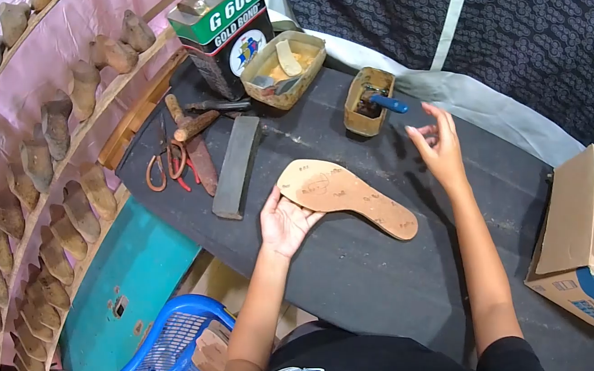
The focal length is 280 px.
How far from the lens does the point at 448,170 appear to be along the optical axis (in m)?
0.359

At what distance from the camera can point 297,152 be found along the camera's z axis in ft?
1.813

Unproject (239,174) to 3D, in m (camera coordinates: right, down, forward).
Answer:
(-0.102, -0.018, 0.490)

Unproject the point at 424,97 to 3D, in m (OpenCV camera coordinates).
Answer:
(0.372, -0.262, 0.734)

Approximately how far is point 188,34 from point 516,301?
2.533ft

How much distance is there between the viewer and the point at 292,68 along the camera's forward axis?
596mm

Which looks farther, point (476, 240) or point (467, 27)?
point (467, 27)

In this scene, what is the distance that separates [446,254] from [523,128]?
512 millimetres

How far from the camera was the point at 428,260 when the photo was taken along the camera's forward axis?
1.382 feet

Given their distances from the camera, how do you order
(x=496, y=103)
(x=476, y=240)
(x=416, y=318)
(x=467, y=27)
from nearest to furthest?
(x=476, y=240) < (x=416, y=318) < (x=467, y=27) < (x=496, y=103)

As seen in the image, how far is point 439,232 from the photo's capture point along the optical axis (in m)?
0.435

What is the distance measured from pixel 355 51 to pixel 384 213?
48.7 cm

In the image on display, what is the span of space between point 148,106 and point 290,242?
52.7cm

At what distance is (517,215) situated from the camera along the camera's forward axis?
1.416 feet

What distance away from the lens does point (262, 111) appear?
60.7 cm

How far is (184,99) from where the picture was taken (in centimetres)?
64.9

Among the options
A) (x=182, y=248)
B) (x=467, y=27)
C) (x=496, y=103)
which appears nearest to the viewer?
(x=467, y=27)

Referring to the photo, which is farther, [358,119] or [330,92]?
[330,92]

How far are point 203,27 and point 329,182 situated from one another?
13.59 inches

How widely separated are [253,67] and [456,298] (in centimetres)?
59.5

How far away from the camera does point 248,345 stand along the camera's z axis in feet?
1.189

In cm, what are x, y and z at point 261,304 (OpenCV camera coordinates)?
(-5.7, 17.8, 39.4)

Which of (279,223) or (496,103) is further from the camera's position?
(496,103)
